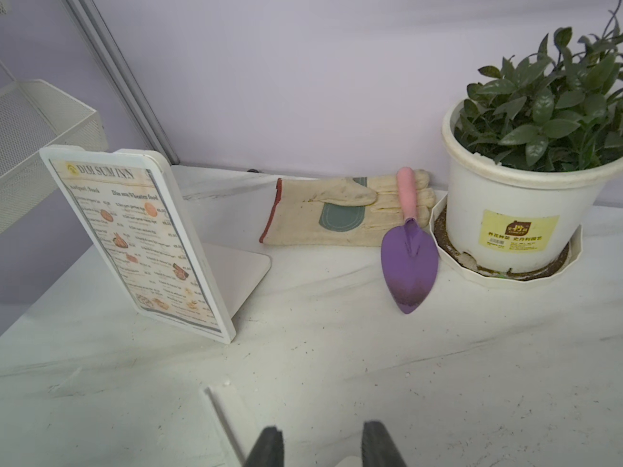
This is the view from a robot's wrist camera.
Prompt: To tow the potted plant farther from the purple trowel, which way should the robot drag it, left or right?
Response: right

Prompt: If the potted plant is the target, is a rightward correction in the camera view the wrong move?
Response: no

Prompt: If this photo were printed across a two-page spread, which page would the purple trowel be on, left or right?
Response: right

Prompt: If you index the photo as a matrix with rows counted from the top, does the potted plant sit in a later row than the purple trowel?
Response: no

